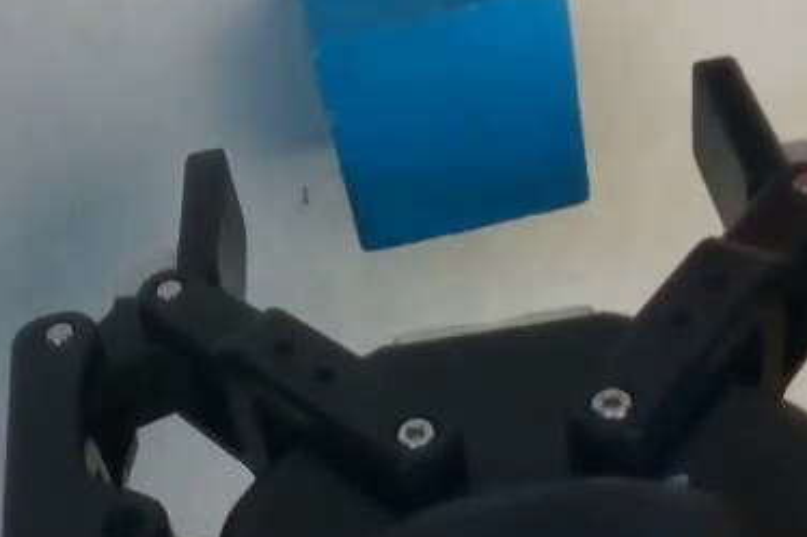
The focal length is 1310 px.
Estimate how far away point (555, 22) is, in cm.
25.0
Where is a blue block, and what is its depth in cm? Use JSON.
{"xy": [439, 29], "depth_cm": 25.0}
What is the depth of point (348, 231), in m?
0.334
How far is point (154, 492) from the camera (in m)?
0.382
